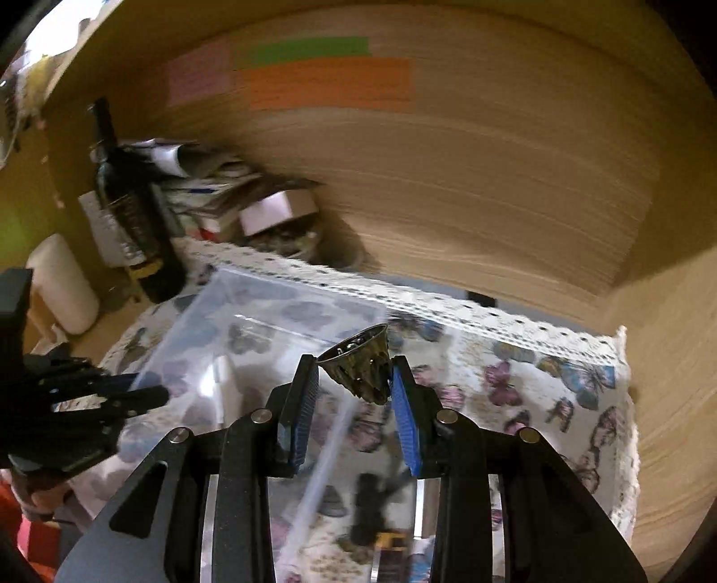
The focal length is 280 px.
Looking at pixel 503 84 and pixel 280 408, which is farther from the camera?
pixel 503 84

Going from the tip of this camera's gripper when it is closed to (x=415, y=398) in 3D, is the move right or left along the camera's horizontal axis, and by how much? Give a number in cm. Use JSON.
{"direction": "right", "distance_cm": 2.0}

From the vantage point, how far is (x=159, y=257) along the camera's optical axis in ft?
0.955

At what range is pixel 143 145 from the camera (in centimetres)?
21.7

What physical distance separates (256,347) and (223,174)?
0.726 ft

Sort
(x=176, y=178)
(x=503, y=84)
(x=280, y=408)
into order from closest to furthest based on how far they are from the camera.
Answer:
(x=280, y=408) < (x=503, y=84) < (x=176, y=178)

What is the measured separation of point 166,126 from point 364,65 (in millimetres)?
358

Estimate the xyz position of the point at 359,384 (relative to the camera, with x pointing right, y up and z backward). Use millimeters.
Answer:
(4, -39, -121)

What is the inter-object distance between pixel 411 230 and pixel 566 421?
29.0 centimetres

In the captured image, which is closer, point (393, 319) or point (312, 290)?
point (393, 319)

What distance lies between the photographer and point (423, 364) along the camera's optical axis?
0.847 ft

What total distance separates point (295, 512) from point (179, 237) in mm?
342

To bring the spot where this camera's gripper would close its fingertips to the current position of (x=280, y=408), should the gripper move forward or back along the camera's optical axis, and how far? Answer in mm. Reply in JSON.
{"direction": "back", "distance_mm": 45}

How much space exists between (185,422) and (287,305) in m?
0.169

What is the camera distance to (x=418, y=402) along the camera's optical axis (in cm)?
8.5

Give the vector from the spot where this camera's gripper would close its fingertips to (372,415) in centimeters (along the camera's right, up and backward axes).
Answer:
(1.7, -6.5, -9.3)

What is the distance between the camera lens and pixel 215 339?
0.273m

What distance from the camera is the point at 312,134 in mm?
292

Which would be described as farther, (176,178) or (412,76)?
(176,178)

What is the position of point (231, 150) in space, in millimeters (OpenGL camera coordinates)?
(-175, 216, -337)

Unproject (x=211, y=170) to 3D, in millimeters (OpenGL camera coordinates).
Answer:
(-185, 168, -304)

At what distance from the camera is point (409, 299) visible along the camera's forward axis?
29.5cm

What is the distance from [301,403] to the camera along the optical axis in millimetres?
87

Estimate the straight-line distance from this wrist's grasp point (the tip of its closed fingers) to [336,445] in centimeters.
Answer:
11.3

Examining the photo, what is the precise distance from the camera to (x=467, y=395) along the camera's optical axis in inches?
9.18

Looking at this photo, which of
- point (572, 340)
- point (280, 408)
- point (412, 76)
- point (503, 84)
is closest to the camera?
point (280, 408)

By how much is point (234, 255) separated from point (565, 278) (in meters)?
0.426
